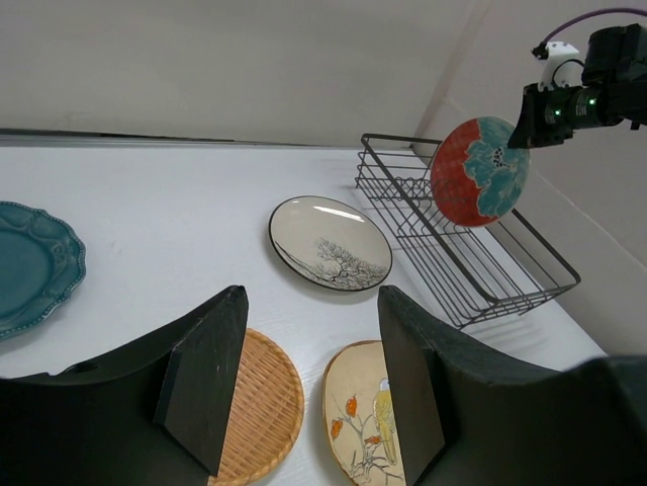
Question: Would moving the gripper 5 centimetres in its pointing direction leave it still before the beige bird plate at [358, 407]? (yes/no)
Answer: Yes

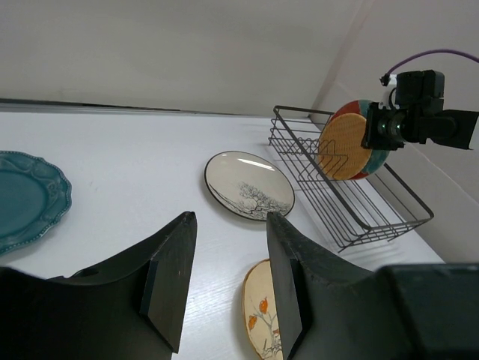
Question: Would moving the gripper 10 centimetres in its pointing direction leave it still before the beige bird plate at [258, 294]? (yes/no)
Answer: No

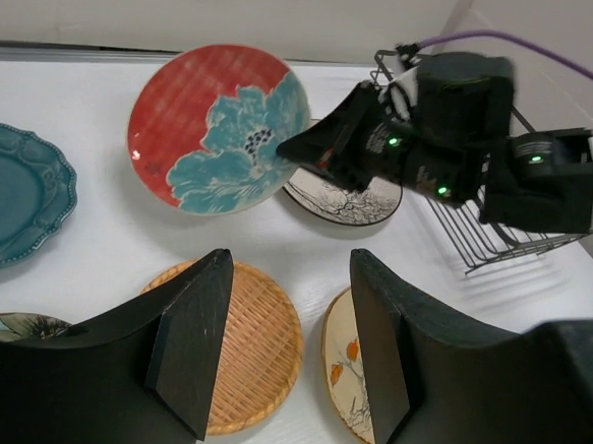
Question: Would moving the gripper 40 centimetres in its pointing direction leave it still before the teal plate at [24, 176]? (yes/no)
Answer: No

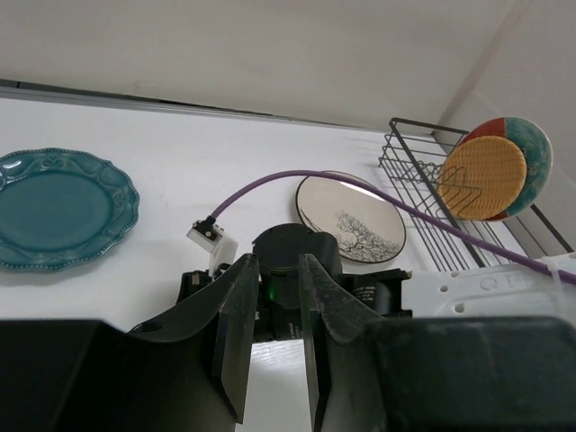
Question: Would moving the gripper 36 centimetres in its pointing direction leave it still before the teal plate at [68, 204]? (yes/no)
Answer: No

